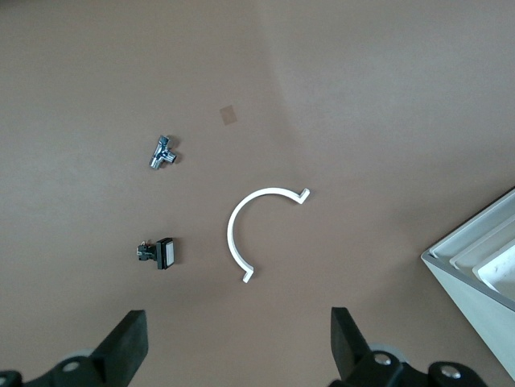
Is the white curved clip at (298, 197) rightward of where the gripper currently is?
yes
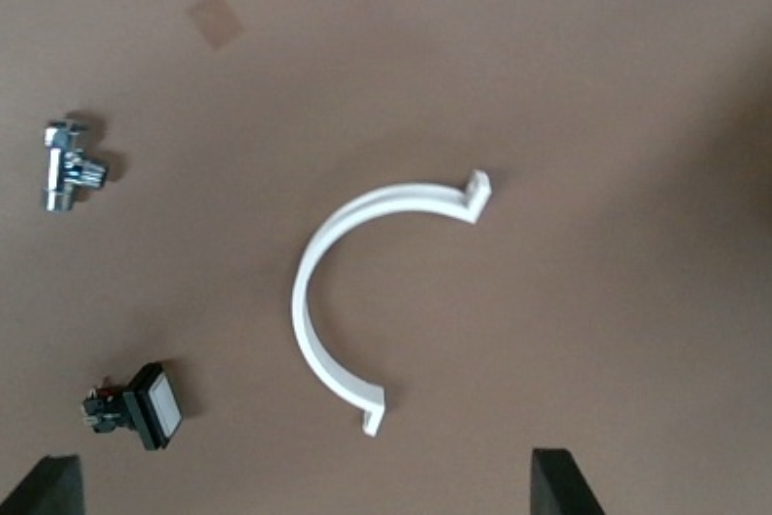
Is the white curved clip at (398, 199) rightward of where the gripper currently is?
yes
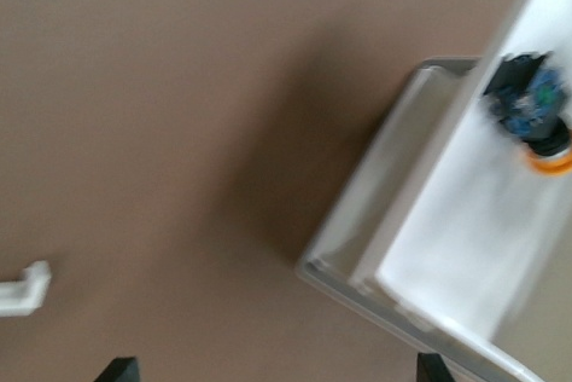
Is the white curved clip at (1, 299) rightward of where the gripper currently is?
no
